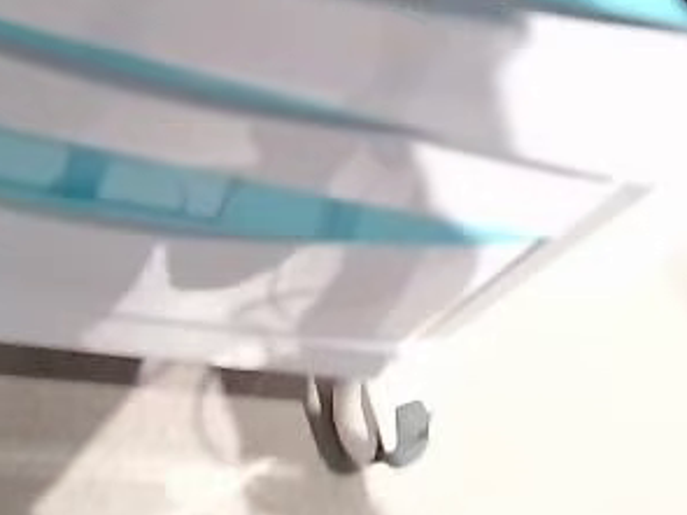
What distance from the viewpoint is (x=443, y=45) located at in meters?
0.24

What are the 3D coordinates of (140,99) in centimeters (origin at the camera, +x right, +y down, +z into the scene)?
(-7.3, -5.9, 27.5)

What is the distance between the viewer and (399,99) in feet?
0.87

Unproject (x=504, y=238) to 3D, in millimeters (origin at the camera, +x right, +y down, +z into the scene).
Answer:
(82, -9, 350)

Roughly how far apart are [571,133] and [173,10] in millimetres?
155

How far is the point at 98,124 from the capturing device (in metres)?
0.29

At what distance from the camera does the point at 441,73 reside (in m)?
0.25

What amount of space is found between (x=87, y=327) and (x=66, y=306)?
0.080ft

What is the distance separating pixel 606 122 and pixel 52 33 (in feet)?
0.66

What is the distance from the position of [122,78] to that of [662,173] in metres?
0.22

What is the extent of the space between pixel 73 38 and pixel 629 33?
0.616ft

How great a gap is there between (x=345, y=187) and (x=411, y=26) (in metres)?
0.10

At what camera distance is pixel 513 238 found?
35.0cm

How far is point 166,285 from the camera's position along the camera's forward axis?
0.40m

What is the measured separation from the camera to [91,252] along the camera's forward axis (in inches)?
14.78

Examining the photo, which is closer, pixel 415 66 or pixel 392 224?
pixel 415 66

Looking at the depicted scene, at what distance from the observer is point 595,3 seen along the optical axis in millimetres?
220

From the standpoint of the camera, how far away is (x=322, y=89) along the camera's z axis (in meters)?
0.26

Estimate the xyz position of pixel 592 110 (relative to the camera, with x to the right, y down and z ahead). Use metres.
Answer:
(0.098, -0.058, 0.264)
